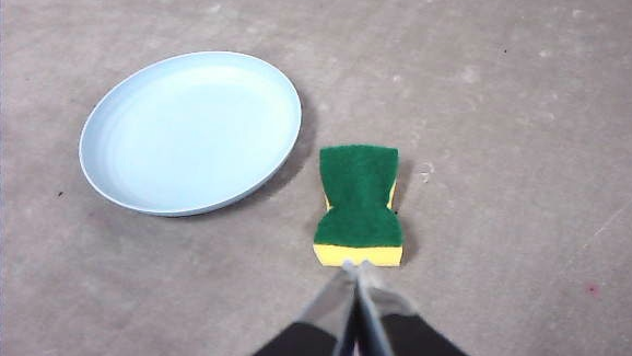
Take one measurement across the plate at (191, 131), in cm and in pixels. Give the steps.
Physical span ~ 20.1 cm
Edges: (81, 168), (300, 100)
Span in the image = sqrt((300 - 81)**2 + (168 - 100)**2) = 229 px
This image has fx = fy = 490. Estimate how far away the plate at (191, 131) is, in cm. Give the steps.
Depth = focal length * physical span / span in the image = 490 * 20.1 / 229 = 43.0 cm
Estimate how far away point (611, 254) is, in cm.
38.5
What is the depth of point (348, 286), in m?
0.114
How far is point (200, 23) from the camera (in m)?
0.581
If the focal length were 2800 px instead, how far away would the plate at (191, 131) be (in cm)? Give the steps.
Depth = focal length * physical span / span in the image = 2800 * 20.1 / 229 = 245.8 cm
